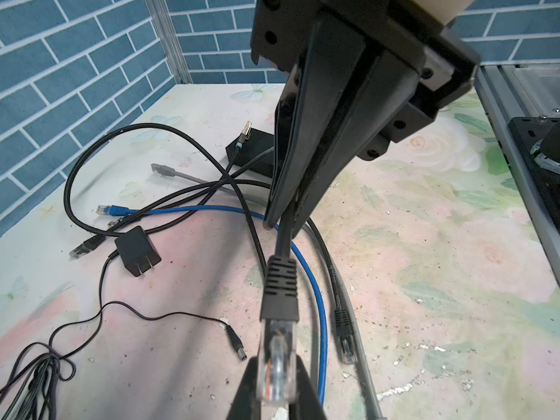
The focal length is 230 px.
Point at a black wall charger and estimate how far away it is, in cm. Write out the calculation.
Location: (137, 251)
Edge pixels: (126, 233), (148, 270)
Span in pixels = √((148 - 126)² + (270 - 233)²) = 43 px
True span ≈ 5.4 cm
Depth = focal length · true span / span in pixels = 230 · 5.4 / 43 = 28.9 cm
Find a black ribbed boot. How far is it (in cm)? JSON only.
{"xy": [280, 291], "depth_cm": 8.1}
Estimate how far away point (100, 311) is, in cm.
26.1
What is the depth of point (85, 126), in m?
0.488
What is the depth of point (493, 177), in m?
0.314
